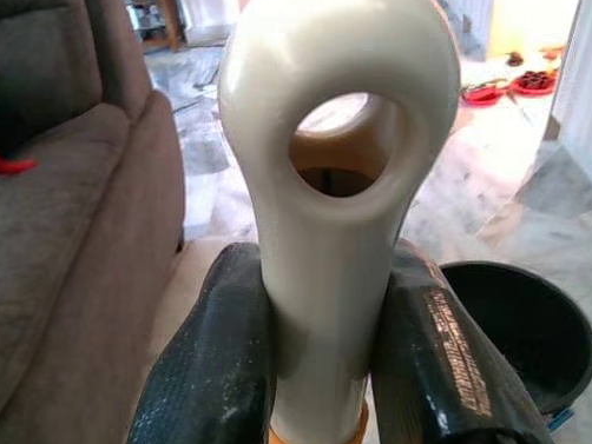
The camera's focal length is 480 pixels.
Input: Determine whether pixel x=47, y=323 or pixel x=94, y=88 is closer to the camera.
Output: pixel x=47, y=323
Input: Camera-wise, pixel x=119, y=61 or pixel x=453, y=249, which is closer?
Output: pixel x=119, y=61
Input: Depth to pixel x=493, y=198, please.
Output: 54 inches
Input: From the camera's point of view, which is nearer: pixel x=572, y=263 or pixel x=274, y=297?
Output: pixel x=274, y=297
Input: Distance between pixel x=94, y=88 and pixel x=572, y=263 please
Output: 45 inches
